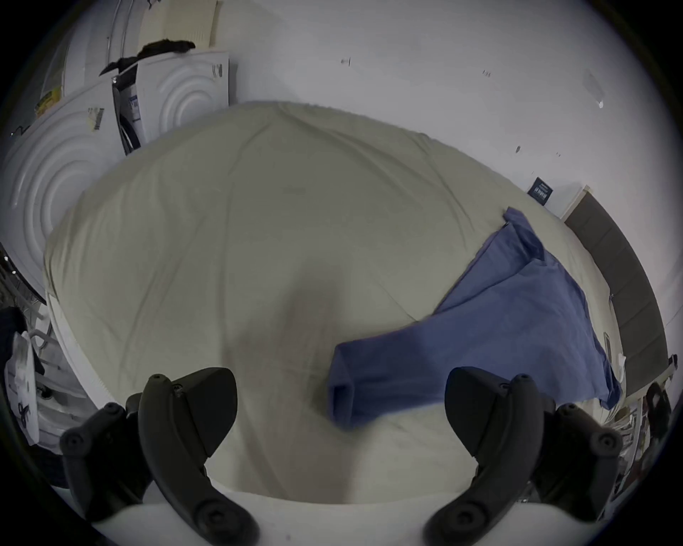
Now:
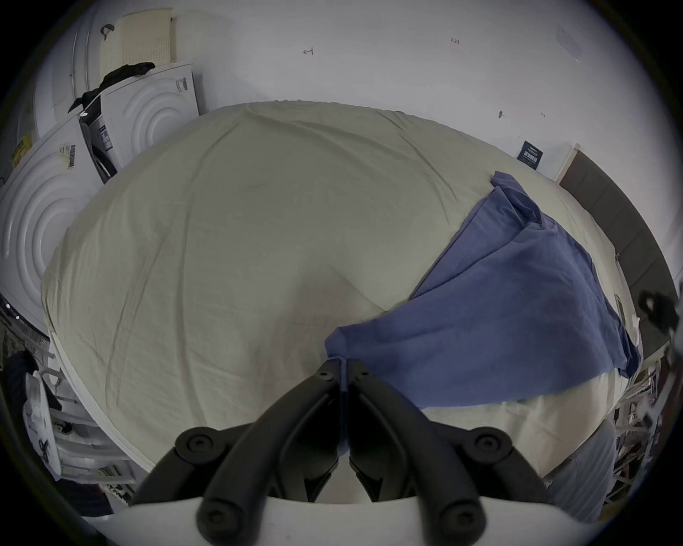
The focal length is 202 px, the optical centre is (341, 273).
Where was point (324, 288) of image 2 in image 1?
[357, 297]
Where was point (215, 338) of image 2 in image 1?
[245, 332]
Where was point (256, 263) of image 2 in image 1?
[292, 264]
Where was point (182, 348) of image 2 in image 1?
[205, 338]
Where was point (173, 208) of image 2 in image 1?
[203, 193]
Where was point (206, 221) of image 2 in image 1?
[239, 212]
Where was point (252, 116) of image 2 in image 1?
[284, 115]
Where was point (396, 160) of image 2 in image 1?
[422, 184]
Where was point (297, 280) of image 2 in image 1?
[332, 286]
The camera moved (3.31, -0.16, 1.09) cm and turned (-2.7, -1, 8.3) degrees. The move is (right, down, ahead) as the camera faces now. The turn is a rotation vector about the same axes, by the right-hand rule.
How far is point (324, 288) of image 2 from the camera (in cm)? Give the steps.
Same point in image 1: (357, 297)
Lens distortion: small
Without the rotation = (357, 297) rotated by (2.7, 1, -8.3) degrees = (363, 285)
Disparity in x = 363 − 324 = 39 px
Pixels from centre = 363 − 341 = 22 px
Depth = (focal length × move right − pixels from centre × move ahead) / disparity = (202 × 3.31 − 22 × 1.09) / 39 = (668.62 − 23.98) / 39 = 644.64 / 39 = 16.5 cm
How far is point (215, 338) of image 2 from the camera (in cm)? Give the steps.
Same point in image 1: (245, 332)
Lens distortion: too large to triangulate
Depth ≈ 13.3 cm
